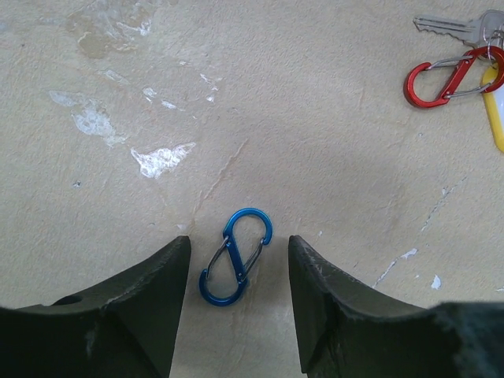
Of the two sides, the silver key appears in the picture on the right.
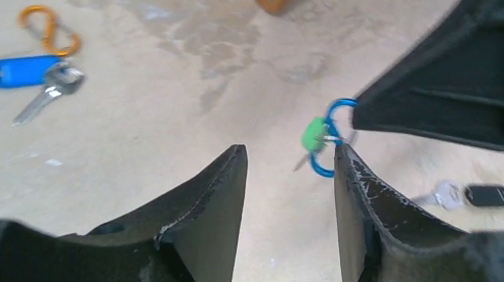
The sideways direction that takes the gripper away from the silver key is right.
